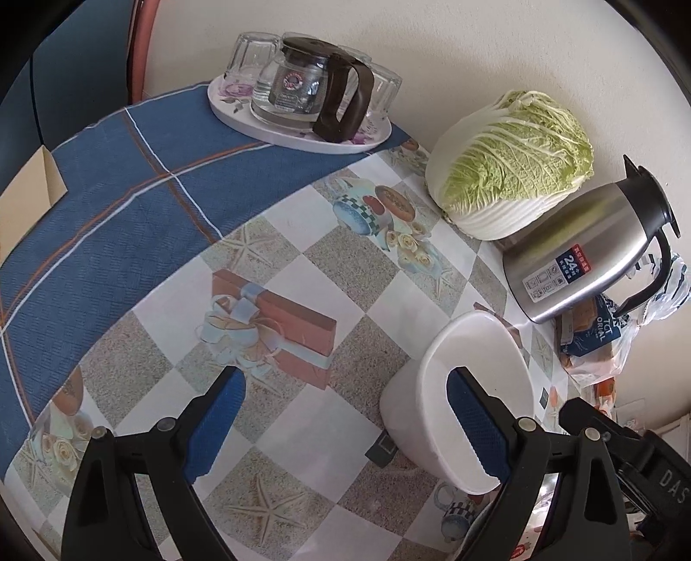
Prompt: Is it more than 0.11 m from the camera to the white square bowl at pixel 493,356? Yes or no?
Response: Yes

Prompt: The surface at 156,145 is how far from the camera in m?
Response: 0.186

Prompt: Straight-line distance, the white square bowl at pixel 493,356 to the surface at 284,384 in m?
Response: 0.150

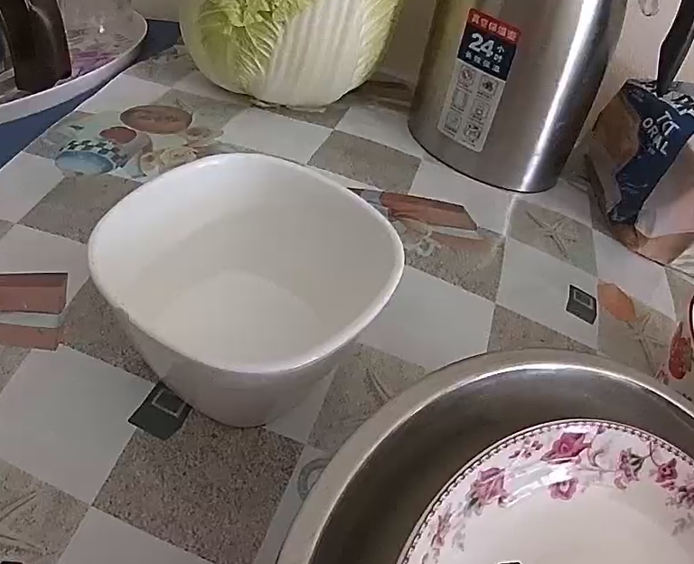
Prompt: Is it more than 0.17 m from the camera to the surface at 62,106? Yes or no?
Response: Yes

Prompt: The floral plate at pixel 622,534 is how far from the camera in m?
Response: 0.180

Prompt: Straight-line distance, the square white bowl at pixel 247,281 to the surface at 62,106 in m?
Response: 0.236

